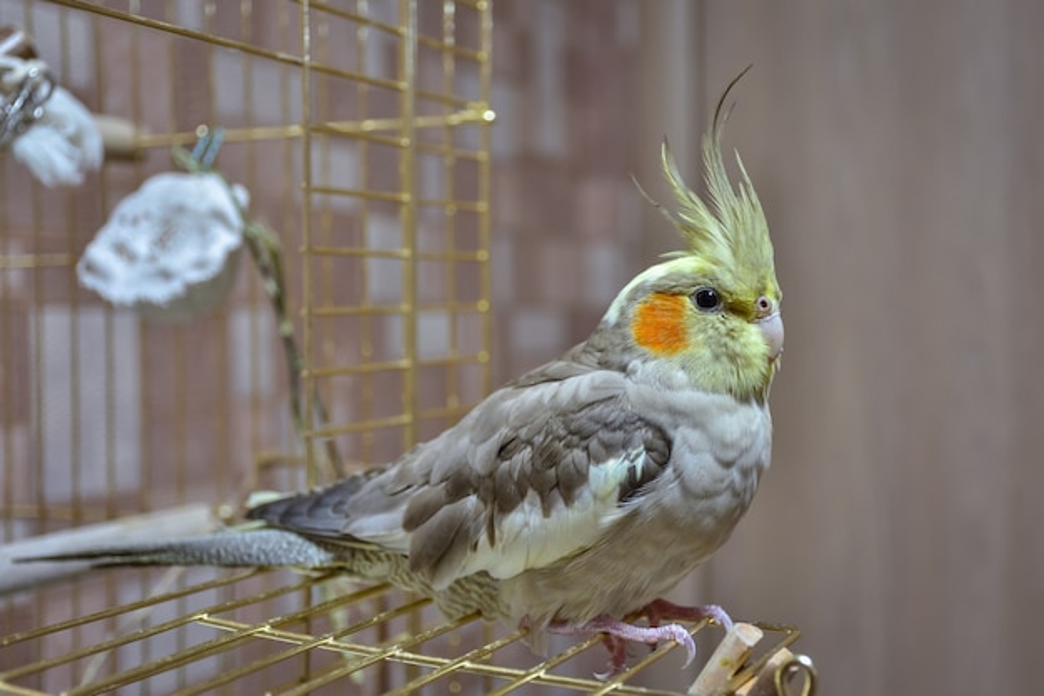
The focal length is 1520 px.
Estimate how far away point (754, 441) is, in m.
0.419
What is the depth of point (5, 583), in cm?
47.1
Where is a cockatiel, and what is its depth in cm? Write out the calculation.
Location: (572, 458)
Edge pixels: (102, 563), (783, 327)
Apparent span = sqrt((783 - 102)**2 + (563 - 327)**2) = 721 px
Physical span ~ 20.0 cm
Depth = focal length * physical span / apparent span = 1520 * 20.0 / 721 = 42.2 cm
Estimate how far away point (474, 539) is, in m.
0.430
